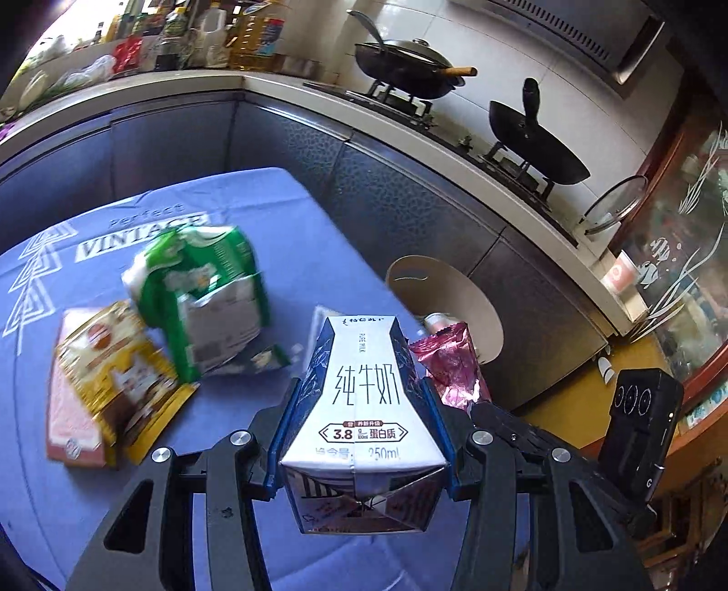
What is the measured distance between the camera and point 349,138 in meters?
0.52

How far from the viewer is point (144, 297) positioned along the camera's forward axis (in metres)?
0.15

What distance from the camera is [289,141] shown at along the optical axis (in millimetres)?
576

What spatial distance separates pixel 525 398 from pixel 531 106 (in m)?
0.69

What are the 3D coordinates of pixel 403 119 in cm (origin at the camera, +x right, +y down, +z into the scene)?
(9.9, -43.7, 51.5)

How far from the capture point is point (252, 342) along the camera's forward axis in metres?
0.21

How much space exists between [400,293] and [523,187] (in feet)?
1.35

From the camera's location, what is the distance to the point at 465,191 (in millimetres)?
471

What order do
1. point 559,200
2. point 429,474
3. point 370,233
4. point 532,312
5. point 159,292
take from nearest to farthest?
point 429,474 < point 159,292 < point 532,312 < point 370,233 < point 559,200

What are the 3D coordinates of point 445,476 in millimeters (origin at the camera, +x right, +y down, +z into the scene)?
(25, 47, 68)

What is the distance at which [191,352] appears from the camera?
0.525 ft

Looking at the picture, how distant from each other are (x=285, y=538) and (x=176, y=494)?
0.426ft

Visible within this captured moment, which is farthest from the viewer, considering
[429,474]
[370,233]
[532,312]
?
[370,233]

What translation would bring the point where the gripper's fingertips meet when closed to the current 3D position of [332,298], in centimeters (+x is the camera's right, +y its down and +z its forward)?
(-2.6, -4.9, 14.2)

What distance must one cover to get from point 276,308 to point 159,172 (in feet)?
2.04

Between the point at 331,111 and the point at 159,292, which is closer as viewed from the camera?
the point at 159,292

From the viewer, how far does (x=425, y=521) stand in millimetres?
76

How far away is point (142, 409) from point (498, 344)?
44.3cm

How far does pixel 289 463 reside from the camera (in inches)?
2.68

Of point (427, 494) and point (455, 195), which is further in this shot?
point (455, 195)

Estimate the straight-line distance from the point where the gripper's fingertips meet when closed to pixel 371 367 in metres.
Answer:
0.03

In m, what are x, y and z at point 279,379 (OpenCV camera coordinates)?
(-0.061, 0.051, 0.204)

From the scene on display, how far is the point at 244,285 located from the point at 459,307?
0.41 m

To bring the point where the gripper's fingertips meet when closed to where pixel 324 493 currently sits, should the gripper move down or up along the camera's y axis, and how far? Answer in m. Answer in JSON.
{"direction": "down", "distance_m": 0.019}

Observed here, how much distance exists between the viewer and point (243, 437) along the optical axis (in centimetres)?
7.3

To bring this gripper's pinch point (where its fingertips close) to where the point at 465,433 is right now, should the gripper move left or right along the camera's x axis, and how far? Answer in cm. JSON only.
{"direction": "right", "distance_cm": 3.4}

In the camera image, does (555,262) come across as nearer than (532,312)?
Yes
